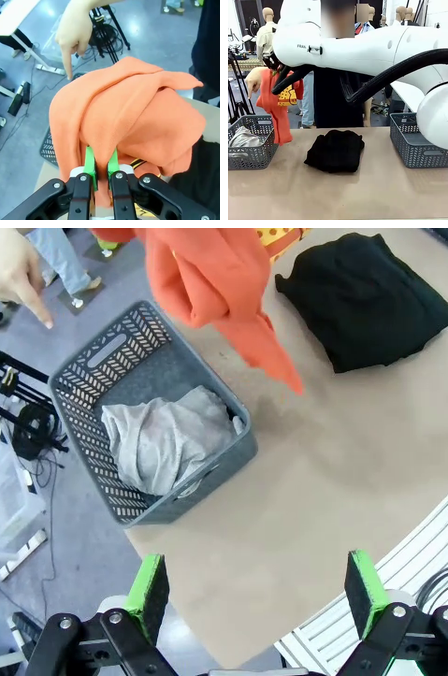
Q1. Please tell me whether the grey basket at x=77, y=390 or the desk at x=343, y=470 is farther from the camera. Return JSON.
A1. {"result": "grey basket"}

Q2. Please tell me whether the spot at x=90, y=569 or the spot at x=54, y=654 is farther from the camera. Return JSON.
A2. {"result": "spot at x=90, y=569"}

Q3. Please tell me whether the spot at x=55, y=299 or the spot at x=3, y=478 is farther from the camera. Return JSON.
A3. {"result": "spot at x=55, y=299"}

